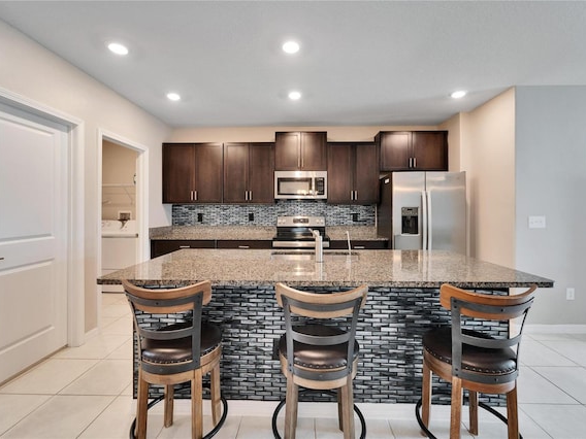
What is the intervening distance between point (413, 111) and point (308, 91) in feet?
4.98

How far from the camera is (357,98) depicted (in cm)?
336

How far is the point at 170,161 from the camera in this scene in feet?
14.6

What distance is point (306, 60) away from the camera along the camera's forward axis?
2517mm

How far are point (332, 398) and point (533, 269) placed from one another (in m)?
2.62

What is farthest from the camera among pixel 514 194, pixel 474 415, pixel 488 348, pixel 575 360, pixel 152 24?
pixel 514 194

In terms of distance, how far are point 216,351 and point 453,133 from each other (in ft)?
13.1

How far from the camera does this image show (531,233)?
3.02 metres

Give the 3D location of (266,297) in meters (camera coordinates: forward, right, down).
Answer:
(1.87, -0.16, 0.48)

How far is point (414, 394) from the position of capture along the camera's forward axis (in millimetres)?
1834

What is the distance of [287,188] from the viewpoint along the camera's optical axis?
4321 millimetres

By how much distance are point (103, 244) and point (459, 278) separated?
450 cm

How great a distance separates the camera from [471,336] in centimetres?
145

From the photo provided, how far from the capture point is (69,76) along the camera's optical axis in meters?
2.64

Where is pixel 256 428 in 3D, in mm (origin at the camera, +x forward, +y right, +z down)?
(1739, -210, 1209)

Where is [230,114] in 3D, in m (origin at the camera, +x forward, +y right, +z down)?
(4.01, -0.83, -1.39)

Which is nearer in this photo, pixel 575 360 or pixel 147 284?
pixel 147 284

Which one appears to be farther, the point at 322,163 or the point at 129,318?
the point at 322,163

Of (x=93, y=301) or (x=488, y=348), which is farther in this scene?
(x=93, y=301)

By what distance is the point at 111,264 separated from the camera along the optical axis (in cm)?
432

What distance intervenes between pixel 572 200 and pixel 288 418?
3.48m

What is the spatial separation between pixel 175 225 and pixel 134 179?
896 mm

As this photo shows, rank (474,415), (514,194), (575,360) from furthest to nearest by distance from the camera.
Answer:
(514,194) → (575,360) → (474,415)
